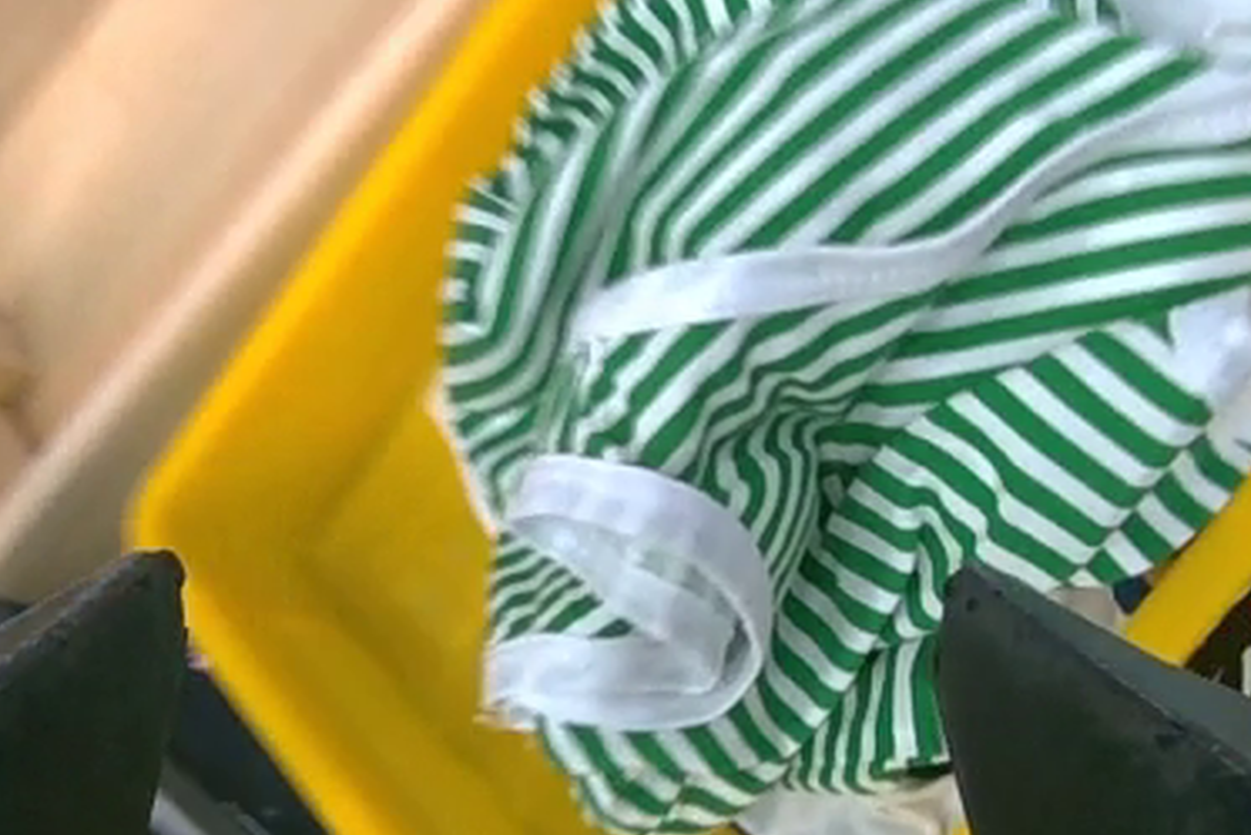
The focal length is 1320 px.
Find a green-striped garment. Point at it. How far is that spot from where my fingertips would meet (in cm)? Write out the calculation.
Where the fingertips would meet: at (547, 598), depth ≈ 14.9 cm
Green-striped garment: at (866, 269), depth ≈ 23.7 cm
Ahead = object depth - fingertip depth = 23.7 - 14.9 = 8.8 cm
Right of the fingertips ≈ 5.6 cm
Down from the fingertips ≈ -4.8 cm
Distance = √(ahead² + right² + down²) = √(8.8² + 5.6² + (-4.8)²) = 11.5 cm
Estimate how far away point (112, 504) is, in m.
0.447
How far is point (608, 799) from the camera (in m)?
0.291
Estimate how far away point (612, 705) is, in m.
0.271
